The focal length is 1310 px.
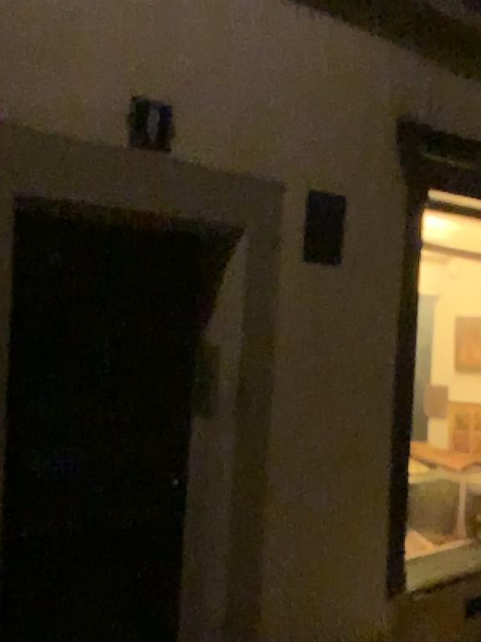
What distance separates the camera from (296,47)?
16.1ft

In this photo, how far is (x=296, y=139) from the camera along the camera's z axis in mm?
4936

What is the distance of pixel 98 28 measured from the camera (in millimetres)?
4110

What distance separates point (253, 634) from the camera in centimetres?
498

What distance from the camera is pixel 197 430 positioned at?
16.0 feet
